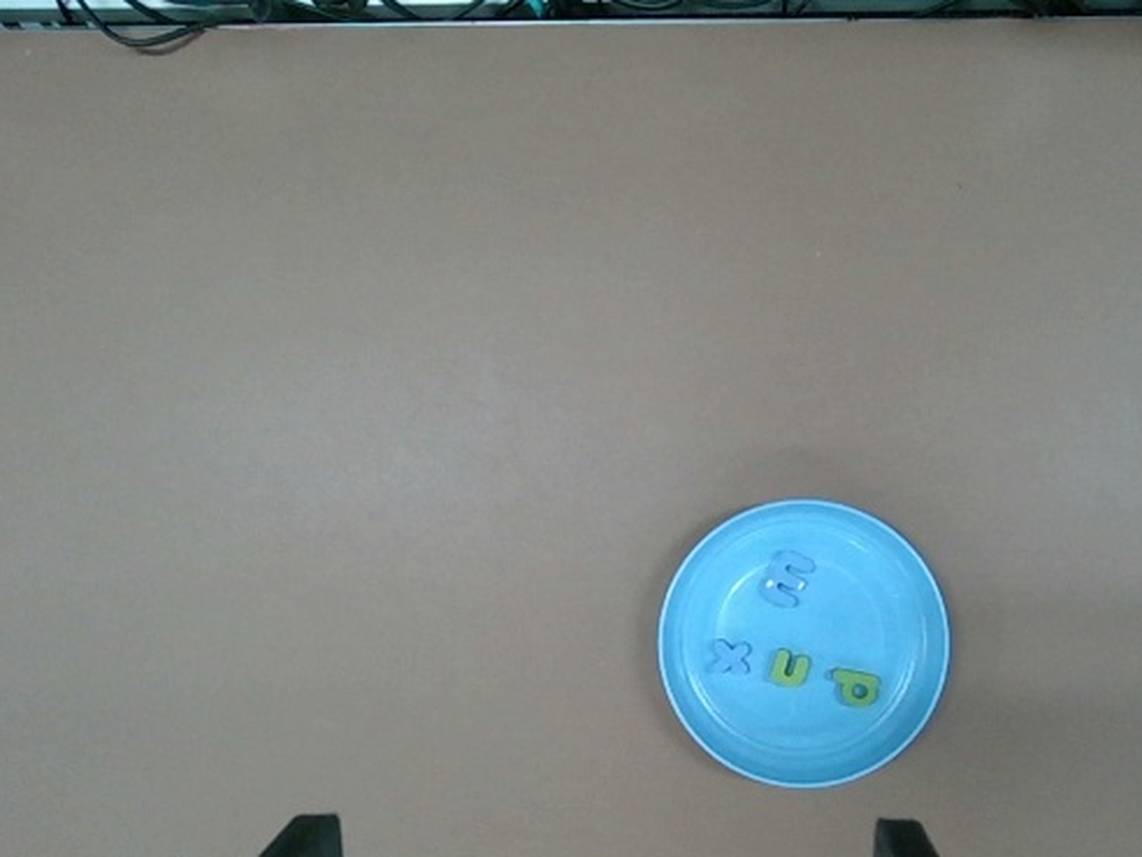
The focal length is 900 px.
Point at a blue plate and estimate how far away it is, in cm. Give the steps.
Position in the image: (804, 637)
Edge pixels: (660, 643), (948, 643)
Apparent size = 948 − 660 = 288 px
True size ≈ 19.9 cm
Depth = focal length × true size / apparent size = 900 × 19.9 / 288 = 62.2 cm
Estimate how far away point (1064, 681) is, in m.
0.640
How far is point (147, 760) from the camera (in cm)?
66.8
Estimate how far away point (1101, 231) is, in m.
0.638
